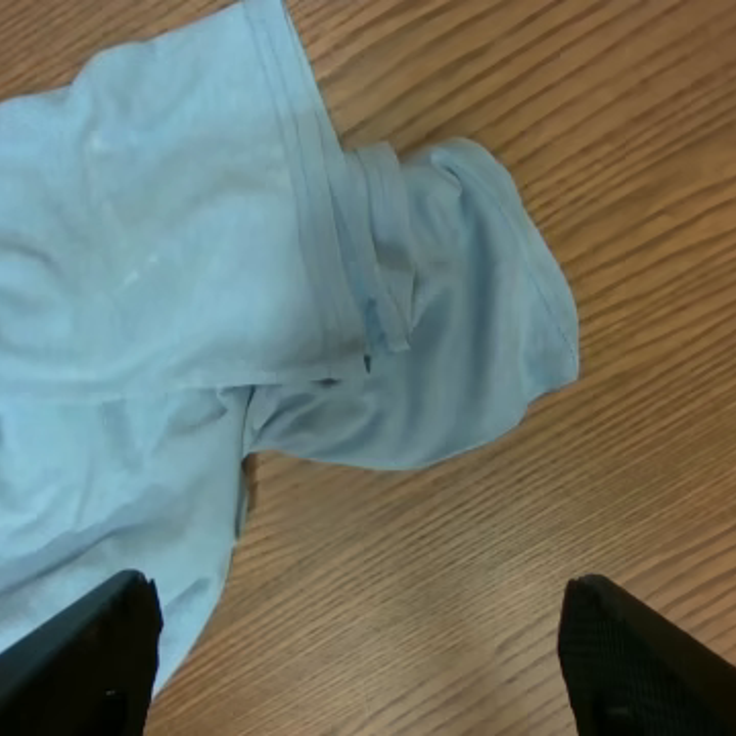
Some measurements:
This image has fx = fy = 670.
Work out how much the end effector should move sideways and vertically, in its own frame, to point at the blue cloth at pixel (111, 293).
Left by 10.9 centimetres / down by 2.0 centimetres.

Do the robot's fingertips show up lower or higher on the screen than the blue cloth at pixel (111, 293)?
Lower.

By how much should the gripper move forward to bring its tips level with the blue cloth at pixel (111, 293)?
20.4 centimetres.

